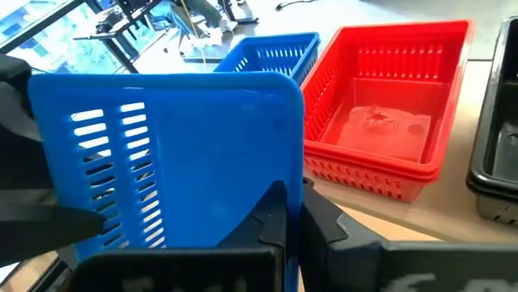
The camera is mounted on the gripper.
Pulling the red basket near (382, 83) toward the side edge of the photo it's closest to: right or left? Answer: Right
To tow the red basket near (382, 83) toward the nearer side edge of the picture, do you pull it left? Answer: No
